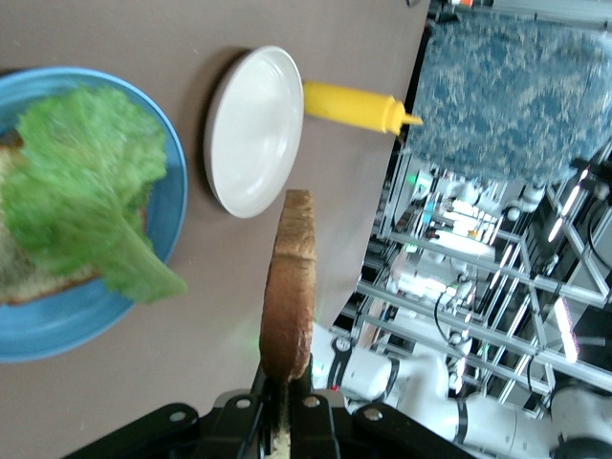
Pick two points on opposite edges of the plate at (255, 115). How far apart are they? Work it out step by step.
Physical size ≈ 19.5 cm
Opposite edges: (232, 213), (274, 46)
Size in the image = √((274 − 232)² + (213 − 46)²) = 172 px
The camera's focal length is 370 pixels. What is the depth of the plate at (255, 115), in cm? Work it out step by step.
Distance from the camera = focal length × physical size / size in the image = 370 × 19.5 / 172 = 41.9 cm
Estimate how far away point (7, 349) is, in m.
0.242
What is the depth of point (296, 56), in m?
0.516
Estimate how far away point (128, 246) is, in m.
0.264
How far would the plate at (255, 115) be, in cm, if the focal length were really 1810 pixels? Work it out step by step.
Distance from the camera = focal length × physical size / size in the image = 1810 × 19.5 / 172 = 205.2 cm
